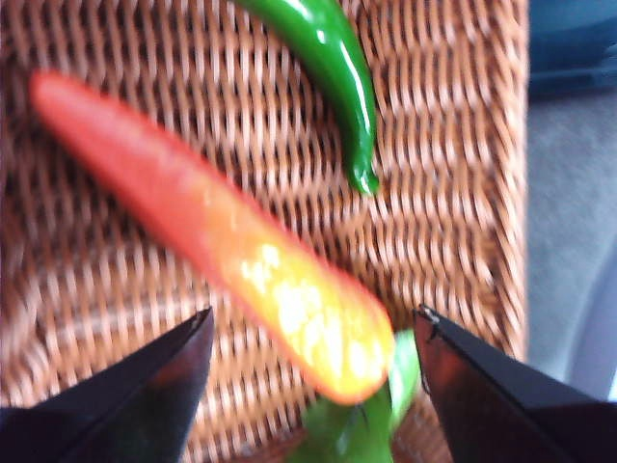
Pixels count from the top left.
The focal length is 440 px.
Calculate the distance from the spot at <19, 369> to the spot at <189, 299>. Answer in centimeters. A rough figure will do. ~5 cm
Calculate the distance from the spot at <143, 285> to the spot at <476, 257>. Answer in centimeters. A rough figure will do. ~13 cm
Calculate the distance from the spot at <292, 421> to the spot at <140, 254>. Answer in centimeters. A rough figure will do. ~9 cm
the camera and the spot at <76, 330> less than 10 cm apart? no
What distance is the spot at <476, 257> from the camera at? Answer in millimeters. ~172 mm
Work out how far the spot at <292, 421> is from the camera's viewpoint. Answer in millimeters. ~88 mm
